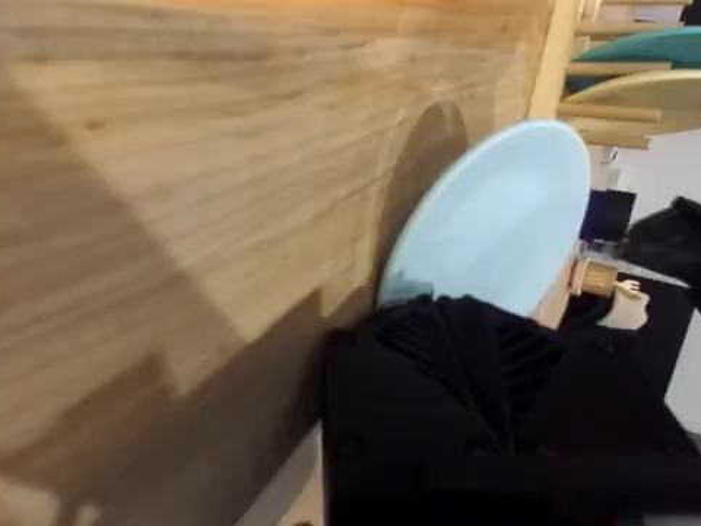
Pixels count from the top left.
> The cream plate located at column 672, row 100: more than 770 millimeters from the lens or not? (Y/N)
N
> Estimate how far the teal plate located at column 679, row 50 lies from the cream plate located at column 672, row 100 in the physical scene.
29 millimeters
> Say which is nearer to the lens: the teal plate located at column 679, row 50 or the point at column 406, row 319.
The point at column 406, row 319
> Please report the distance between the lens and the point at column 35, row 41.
66 millimeters
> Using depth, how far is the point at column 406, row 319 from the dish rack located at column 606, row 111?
249 millimeters
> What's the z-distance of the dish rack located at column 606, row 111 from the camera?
341 millimeters
